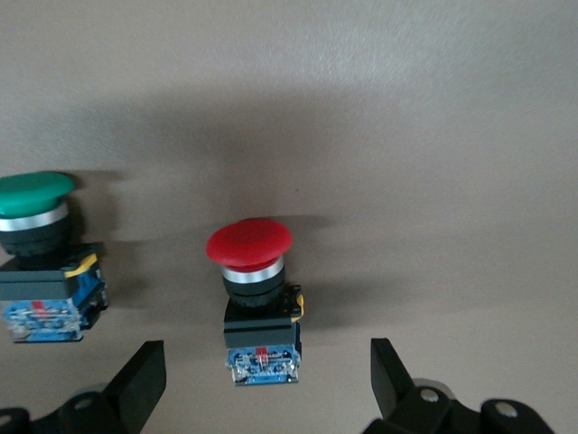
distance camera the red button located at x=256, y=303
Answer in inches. Approximately 6.4 in
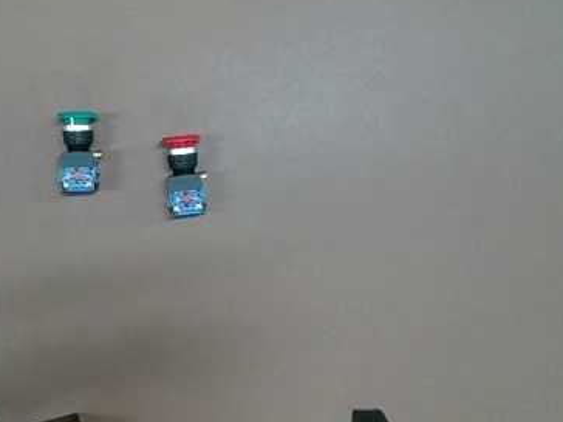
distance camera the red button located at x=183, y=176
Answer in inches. Approximately 22.3 in
